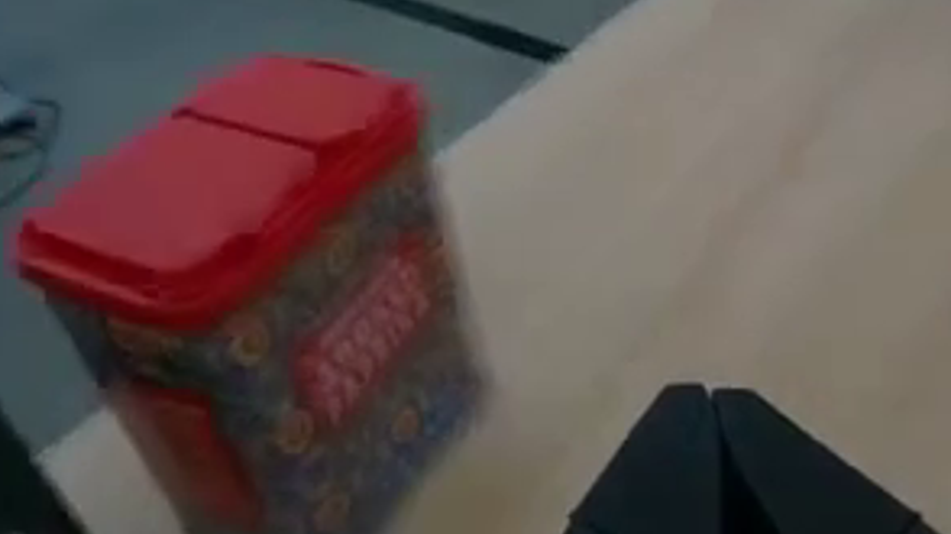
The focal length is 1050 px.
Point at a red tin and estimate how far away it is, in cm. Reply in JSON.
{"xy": [253, 341], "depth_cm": 17.0}
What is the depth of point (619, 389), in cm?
23.9
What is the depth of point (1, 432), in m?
0.155
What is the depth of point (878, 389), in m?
0.233
